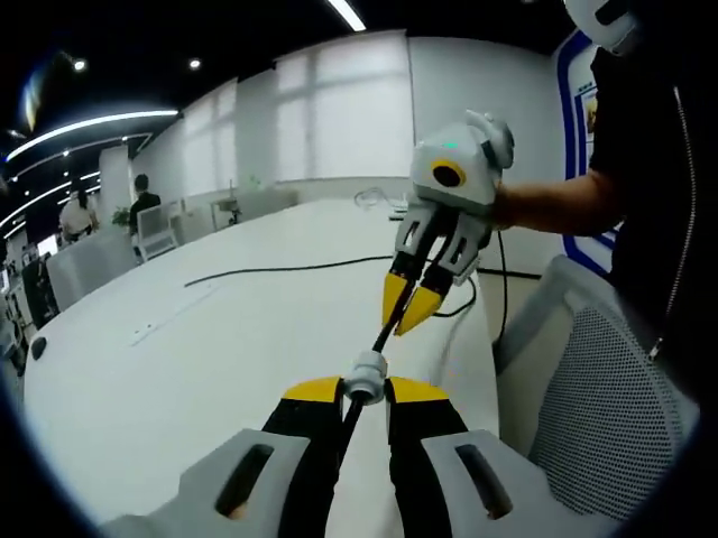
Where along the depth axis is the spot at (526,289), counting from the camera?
Roughly 192 cm.

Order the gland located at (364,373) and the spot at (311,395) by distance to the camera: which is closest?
The spot at (311,395), by the look of it.

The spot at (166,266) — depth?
Estimated at 65 cm.

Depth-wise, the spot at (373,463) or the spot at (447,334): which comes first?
It looks like the spot at (373,463) is nearer.

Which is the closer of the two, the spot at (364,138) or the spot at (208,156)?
It looks like the spot at (364,138) is nearer.

